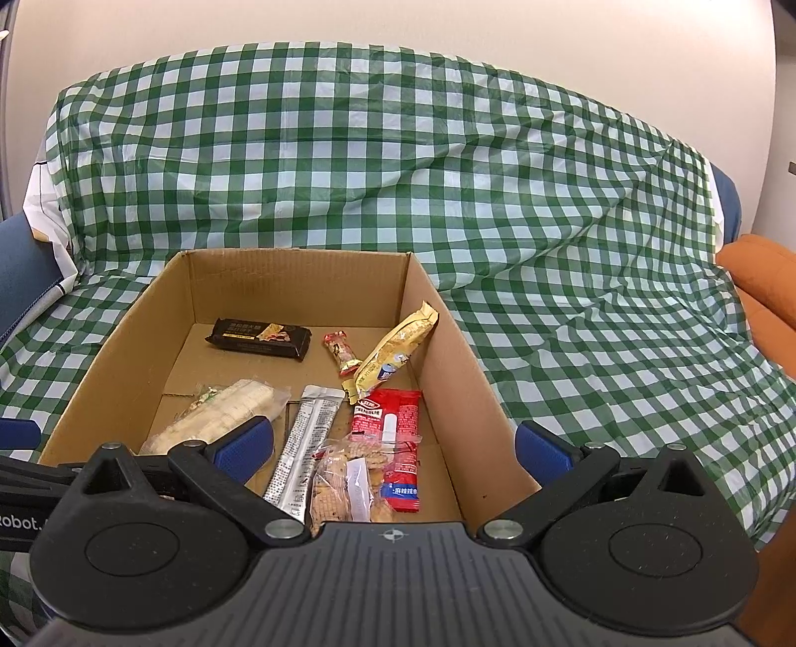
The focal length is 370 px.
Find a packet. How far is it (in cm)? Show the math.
Position in the image: (393, 351)
Edges: (349, 399), (432, 308)
Size in pixels = √((432 − 349)² + (399 − 308)²) = 123 px
Real size ≈ 12.1 cm
Distance = focal length × real size / size in pixels = 370 × 12.1 / 123 = 36.4 cm
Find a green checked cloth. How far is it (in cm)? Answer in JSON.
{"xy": [559, 225], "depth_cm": 64.1}
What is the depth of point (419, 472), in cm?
29.7
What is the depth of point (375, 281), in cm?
44.4
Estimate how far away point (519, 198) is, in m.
0.670
